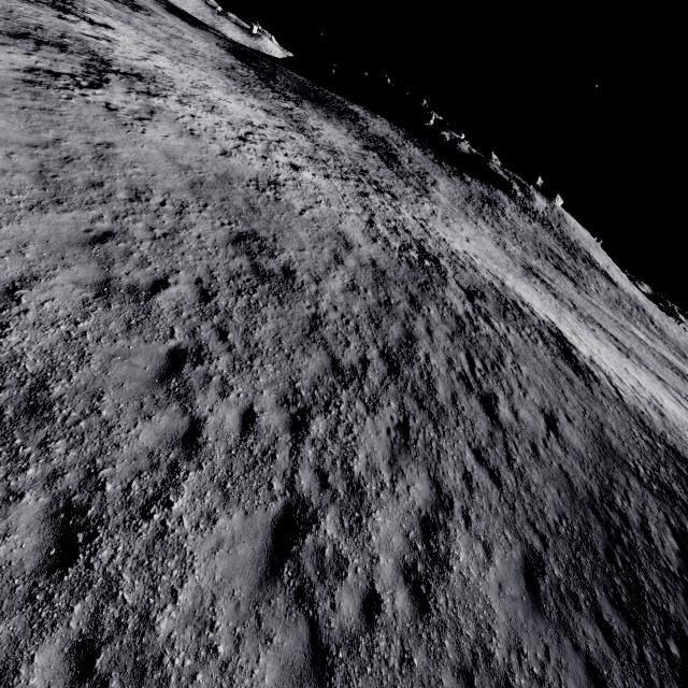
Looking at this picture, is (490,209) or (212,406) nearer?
(212,406)

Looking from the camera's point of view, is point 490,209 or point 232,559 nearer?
point 232,559

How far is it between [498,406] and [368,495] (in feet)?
21.7

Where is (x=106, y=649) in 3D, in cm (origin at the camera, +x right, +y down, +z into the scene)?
(-297, 384, 432)

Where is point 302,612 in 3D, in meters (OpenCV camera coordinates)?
(-0.66, 4.29, 5.50)

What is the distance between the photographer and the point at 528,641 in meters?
6.75

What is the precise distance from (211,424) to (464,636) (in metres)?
6.17

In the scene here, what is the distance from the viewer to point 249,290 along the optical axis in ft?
32.8

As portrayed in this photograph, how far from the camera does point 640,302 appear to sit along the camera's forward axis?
214ft

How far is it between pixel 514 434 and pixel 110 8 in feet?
161

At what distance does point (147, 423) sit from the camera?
6285mm

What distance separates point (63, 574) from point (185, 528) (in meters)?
1.51

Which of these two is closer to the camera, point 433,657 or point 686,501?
point 433,657

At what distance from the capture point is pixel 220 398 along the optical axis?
7.30 m

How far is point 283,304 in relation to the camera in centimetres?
1028

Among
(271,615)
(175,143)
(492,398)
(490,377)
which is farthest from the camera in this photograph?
(175,143)

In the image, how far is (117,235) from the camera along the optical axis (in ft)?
29.2

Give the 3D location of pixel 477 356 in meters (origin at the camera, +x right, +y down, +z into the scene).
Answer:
(5.33, 0.49, 13.70)

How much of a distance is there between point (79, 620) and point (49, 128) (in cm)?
1300

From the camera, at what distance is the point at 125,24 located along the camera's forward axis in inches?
1124

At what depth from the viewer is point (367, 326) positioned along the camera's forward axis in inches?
458

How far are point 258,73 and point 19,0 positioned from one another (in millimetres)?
44600

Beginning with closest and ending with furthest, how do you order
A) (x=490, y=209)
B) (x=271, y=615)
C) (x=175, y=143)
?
(x=271, y=615), (x=175, y=143), (x=490, y=209)
